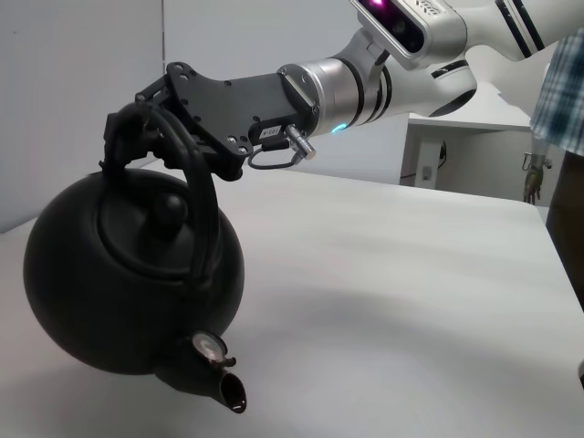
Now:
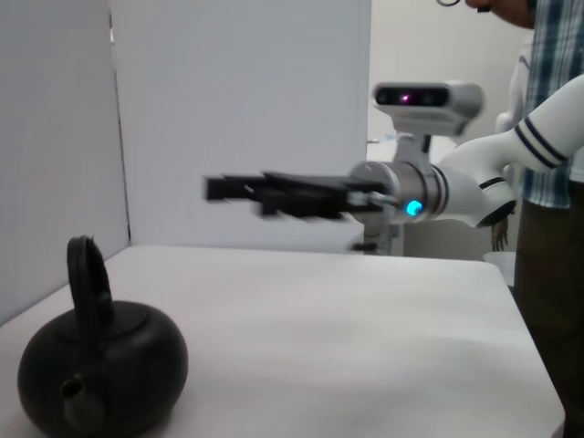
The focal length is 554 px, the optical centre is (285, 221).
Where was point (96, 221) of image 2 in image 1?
hidden
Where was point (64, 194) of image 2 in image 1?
[106, 94]
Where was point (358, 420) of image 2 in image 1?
[386, 330]
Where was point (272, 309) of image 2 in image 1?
[305, 226]
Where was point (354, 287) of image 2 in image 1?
[388, 214]
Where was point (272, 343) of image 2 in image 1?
[304, 256]
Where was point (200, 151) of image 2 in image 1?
[243, 65]
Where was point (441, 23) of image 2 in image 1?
out of view
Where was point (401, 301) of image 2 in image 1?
[435, 230]
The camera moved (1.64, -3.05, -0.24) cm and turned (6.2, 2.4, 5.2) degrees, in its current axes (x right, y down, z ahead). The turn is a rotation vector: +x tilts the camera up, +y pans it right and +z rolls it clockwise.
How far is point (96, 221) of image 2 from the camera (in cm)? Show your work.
Same point in image 1: hidden, so can't triangulate
Depth by eye: about 85.7 cm
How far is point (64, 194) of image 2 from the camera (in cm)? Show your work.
Same point in image 1: (106, 94)
Lens distortion: small
Corrected for the turn = (106, 94) rotated by (-6.2, -2.4, -5.2) degrees = (75, 172)
Shift in y = 172 - 194 = -22 px
Pixels from centre = 172 - 221 = -49 px
Depth = (focal length * move down - pixels from centre * move ahead) / shift = (554 * (-3.05) - (-49) * (-0.24)) / (-22) = (-1689.7 - 11.76) / (-22) = -1701.46 / (-22) = 77.3 cm
